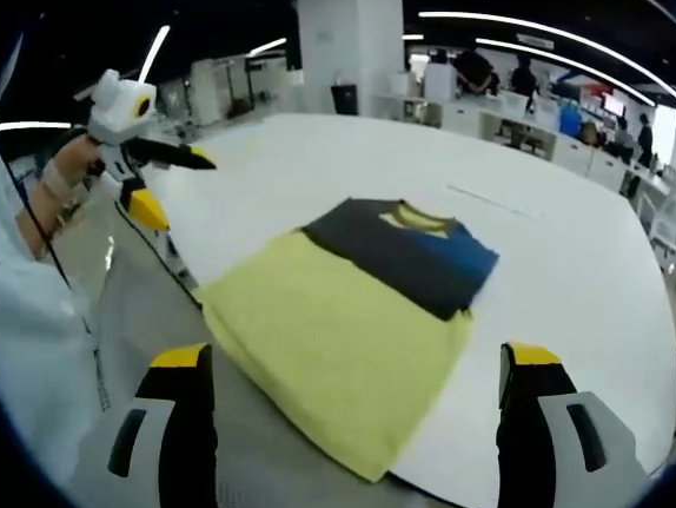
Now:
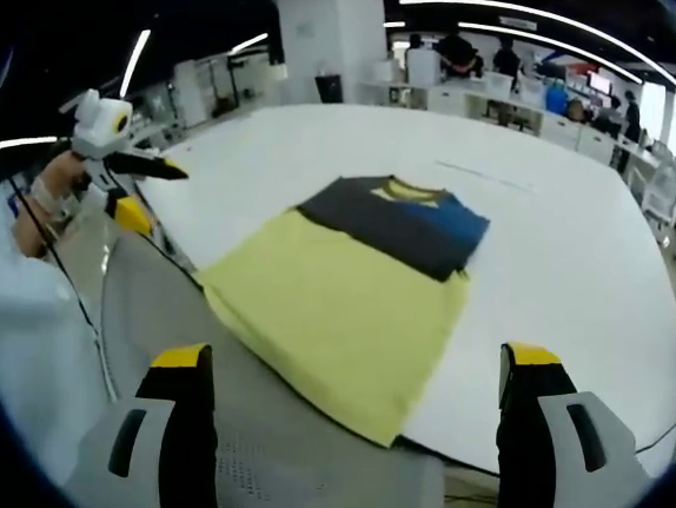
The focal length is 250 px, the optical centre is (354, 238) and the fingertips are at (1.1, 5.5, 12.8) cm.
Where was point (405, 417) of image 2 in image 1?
[395, 456]
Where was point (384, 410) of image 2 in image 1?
[374, 446]
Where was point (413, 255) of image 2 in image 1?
[418, 289]
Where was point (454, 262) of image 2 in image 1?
[459, 300]
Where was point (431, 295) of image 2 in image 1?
[433, 334]
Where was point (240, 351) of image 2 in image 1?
[235, 374]
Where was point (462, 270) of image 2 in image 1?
[466, 309]
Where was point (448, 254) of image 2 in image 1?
[453, 290]
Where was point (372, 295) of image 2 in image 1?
[373, 330]
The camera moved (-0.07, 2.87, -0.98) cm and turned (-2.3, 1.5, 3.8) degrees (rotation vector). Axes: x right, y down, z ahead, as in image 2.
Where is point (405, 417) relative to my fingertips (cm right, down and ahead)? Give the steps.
Same point in image 1: (395, 456)
Lens distortion: too large to triangulate
Depth by eye ~ 19.1 cm
Right of the camera ~ 4.8 cm
Down from the camera ~ 17.2 cm
Offset = (right, down, depth) - fingertips = (4.8, 17.2, 19.1) - (1.1, 5.5, 12.8) = (3.7, 11.7, 6.3) cm
Would closing now pinch that exact spot? no
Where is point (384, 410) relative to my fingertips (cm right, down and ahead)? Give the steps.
Same point in image 1: (374, 446)
Lens distortion: too large to triangulate
Depth by eye ~ 19.9 cm
Right of the camera ~ 2.9 cm
Down from the camera ~ 16.7 cm
Offset = (right, down, depth) - fingertips = (2.9, 16.7, 19.9) - (1.1, 5.5, 12.8) = (1.8, 11.2, 7.1) cm
Would closing now pinch that exact spot? no
